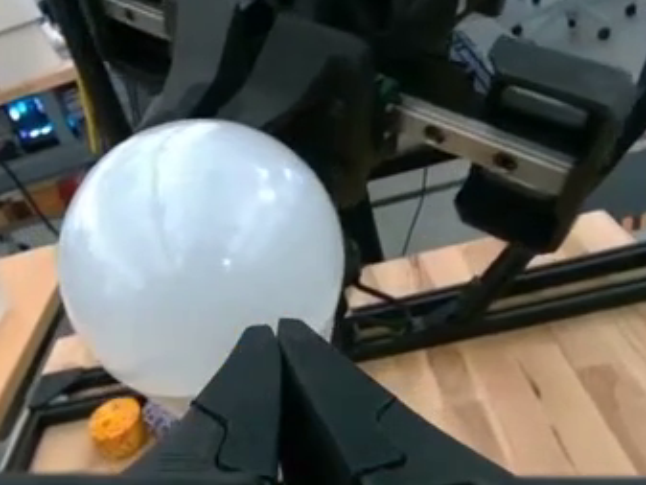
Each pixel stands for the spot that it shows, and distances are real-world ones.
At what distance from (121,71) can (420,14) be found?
0.125 m

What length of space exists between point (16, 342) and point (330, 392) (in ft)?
3.148

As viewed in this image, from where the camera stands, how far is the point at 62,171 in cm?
218.6

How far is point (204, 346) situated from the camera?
11.4cm

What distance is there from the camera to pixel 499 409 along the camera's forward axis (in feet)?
2.124

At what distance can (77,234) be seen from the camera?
0.374ft

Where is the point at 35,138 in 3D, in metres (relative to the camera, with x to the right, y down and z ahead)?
(-1.192, -0.432, 2.426)

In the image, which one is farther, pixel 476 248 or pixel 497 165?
pixel 476 248

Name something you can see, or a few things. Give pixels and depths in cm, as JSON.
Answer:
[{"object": "globe", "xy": [200, 257], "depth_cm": 11.2}]

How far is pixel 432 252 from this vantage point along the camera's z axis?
0.901 m

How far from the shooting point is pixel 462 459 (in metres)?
0.064

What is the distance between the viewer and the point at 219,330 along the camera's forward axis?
0.114m

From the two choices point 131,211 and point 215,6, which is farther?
point 215,6

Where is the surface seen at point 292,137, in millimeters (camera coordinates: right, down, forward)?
(-10, -32, 188)

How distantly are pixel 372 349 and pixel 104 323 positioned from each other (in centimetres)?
64.6

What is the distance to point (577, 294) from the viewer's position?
74.7cm

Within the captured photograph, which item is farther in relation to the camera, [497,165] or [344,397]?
[497,165]

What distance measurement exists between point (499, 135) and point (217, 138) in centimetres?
9.9
